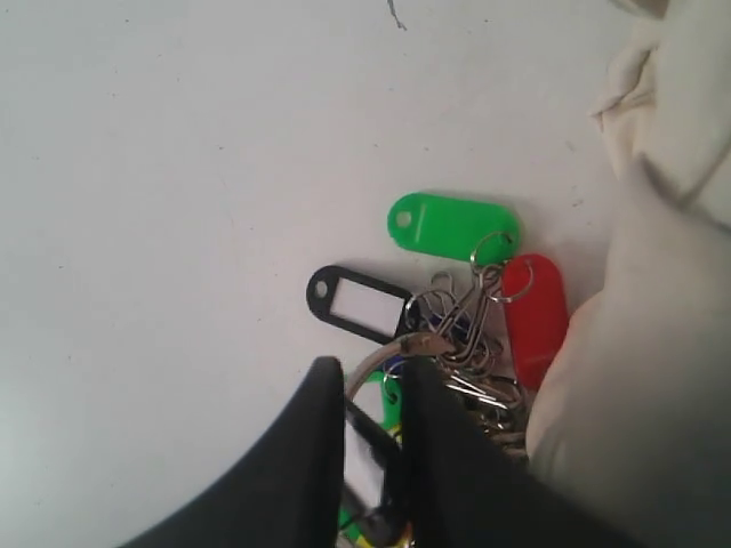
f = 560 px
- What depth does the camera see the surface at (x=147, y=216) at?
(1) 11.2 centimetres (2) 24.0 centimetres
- 2
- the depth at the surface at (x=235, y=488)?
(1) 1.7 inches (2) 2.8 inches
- 2
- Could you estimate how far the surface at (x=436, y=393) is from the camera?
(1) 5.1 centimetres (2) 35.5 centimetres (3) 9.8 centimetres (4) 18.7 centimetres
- 3
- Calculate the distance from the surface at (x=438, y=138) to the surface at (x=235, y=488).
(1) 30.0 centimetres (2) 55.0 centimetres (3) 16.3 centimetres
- 3
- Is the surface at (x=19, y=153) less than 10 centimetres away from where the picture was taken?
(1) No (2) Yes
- 1
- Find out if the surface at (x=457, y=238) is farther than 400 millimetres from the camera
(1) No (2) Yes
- 1
